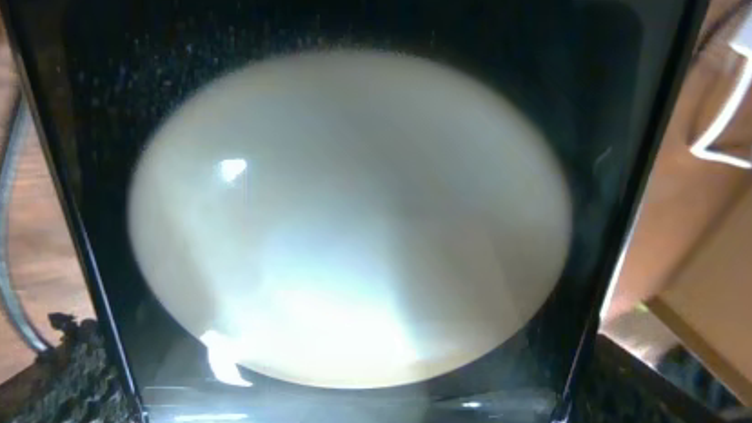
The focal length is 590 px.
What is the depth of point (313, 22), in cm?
6.3
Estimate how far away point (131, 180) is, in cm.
7.2
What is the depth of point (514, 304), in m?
0.08
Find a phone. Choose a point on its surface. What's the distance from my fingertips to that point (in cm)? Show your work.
Where the fingertips would meet: pixel (352, 362), depth ≈ 9.5 cm
Phone: pixel (351, 28), depth ≈ 6.3 cm
Forward = object depth − fingertip depth = 6.3 − 9.5 = -3.2 cm
Right of the fingertips ≈ 0.0 cm
Down from the fingertips ≈ -4.7 cm
Total distance = √(forward² + right² + down²) = √((-3.2)² + 0.0² + (-4.7)²) = 5.7 cm
